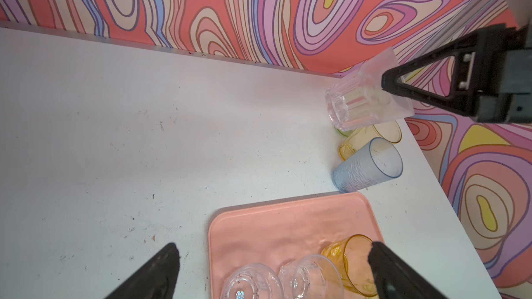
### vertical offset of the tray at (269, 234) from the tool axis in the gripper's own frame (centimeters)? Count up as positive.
-22.8

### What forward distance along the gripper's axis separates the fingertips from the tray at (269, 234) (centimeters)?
19.9

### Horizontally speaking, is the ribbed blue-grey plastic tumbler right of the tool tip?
yes

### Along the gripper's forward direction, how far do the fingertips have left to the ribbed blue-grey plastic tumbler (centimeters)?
25.1

